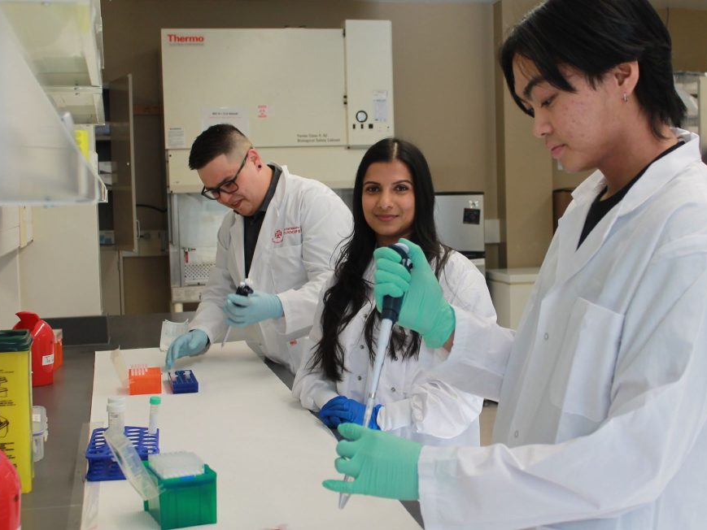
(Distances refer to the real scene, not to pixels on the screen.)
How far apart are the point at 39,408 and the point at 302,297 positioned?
92 centimetres

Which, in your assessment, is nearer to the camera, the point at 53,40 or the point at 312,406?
the point at 53,40

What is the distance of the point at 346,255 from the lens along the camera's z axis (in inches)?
81.4

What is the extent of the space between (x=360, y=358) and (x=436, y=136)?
374 centimetres

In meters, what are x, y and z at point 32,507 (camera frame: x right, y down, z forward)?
(-0.53, 0.41, 1.36)

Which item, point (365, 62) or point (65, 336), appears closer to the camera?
point (65, 336)

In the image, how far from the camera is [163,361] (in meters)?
2.62

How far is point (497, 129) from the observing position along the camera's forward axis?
548 centimetres

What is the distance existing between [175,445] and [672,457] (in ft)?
3.57

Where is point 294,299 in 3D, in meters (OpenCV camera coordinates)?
(-0.18, 0.10, 2.45)

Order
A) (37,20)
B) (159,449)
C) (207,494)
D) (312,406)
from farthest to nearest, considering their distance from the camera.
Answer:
(312,406) > (159,449) > (207,494) > (37,20)

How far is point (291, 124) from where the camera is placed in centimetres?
466

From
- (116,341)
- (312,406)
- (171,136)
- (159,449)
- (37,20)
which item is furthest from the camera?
(171,136)

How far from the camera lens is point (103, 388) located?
2.25m

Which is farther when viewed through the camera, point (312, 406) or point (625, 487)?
point (312, 406)

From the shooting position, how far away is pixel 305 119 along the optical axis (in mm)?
4667

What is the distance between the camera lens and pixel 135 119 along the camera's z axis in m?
5.07

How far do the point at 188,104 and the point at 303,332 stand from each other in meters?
2.47

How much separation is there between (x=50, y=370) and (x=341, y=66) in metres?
2.83

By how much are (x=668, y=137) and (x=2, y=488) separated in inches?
36.8

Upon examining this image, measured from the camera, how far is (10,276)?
2992 mm

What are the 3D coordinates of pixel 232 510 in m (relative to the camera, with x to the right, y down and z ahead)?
(-0.19, 0.39, 1.30)

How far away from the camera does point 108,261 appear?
5.04 meters
